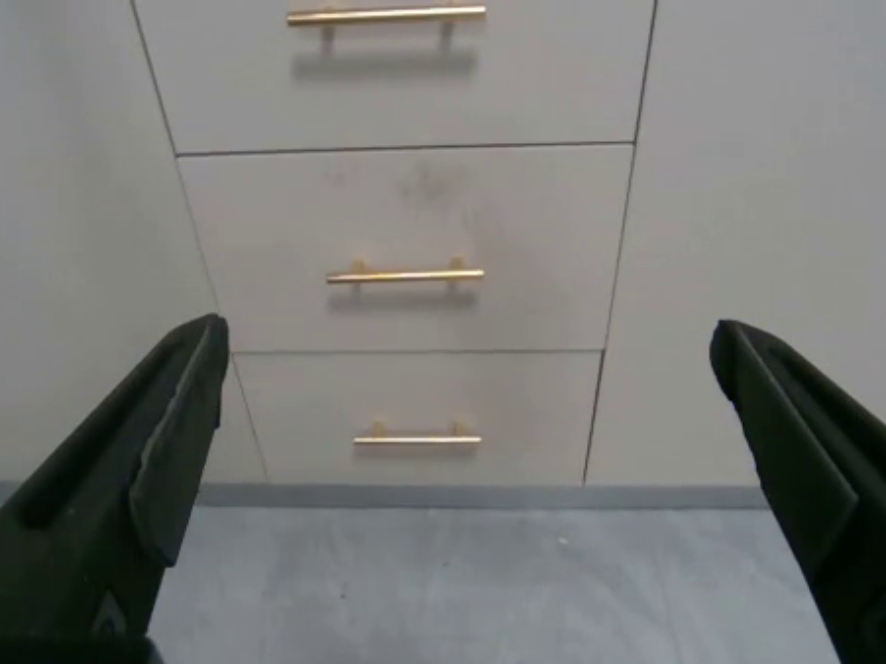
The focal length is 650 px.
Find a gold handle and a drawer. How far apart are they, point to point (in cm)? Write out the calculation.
Gold handle: pixel (358, 276), depth: about 63.0 cm
Drawer: pixel (523, 77), depth: about 51.8 cm
Offset across the image: about 20.7 cm
Depth offset = 63.0 - 51.8 = 11.2 cm
Straight-line distance = sqrt(offset across the image^2 + depth offset^2) = sqrt(20.7^2 + 11.2^2) = 23.5 cm
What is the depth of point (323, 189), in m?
0.585
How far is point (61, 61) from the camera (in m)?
0.522
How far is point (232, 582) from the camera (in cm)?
86.4
